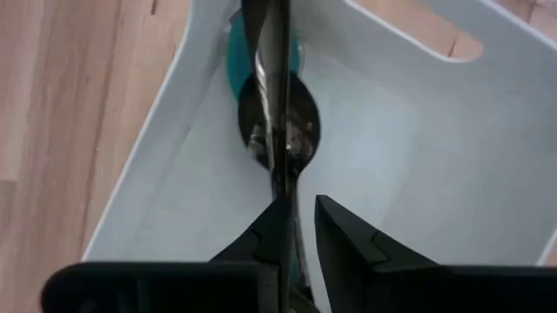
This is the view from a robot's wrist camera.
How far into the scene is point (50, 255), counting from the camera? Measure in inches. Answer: 5.9
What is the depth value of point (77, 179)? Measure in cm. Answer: 14.8
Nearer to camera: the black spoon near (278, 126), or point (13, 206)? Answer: black spoon near (278, 126)
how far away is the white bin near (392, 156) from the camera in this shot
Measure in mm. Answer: 166
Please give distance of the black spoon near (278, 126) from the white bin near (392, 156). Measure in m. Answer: 0.090
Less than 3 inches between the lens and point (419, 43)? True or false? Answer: False
